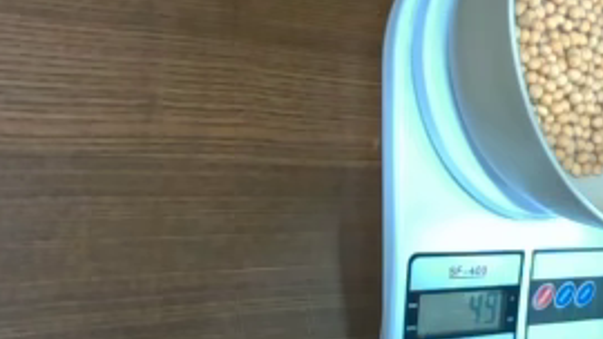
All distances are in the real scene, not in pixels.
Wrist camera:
distance from point (x=371, y=141) to point (x=485, y=244) is roughly 7.2 cm
Point (x=485, y=244) appears at a camera distance of 33.3 cm.
Checking point (x=371, y=141) against point (x=77, y=39), the one with less depth is point (x=77, y=39).
Of point (x=345, y=36) and point (x=21, y=54), the one farther from the camera is point (x=345, y=36).
The distance between the lens and point (x=362, y=255) is 33.1 cm.
